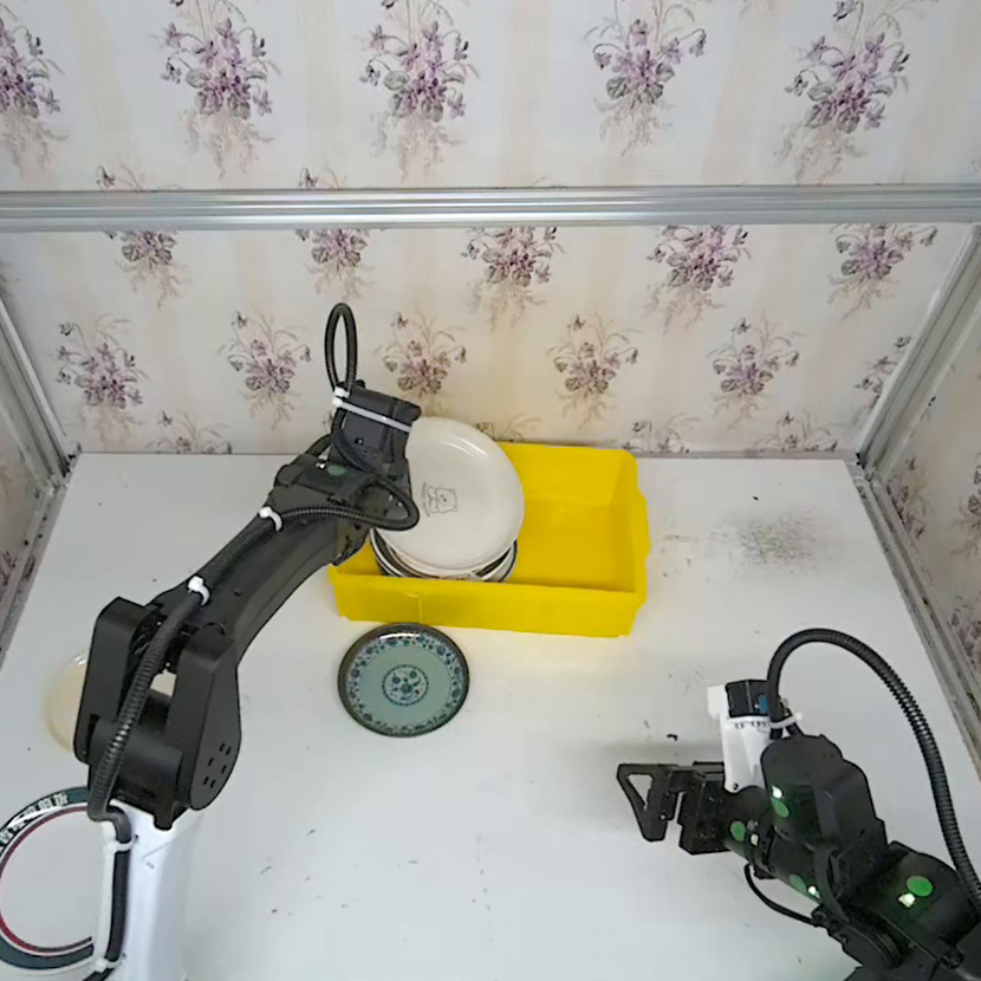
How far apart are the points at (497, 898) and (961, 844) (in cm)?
43.3
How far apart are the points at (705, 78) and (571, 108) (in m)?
0.143
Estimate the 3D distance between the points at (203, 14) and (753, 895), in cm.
98.9
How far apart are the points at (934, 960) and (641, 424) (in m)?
0.836
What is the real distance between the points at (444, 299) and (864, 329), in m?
0.559
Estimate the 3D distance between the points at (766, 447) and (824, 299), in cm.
24.4
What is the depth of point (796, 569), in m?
1.122
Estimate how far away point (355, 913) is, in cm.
84.0
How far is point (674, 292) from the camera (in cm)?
111.9
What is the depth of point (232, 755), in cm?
59.0
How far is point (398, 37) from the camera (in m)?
0.903
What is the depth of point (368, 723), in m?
0.954
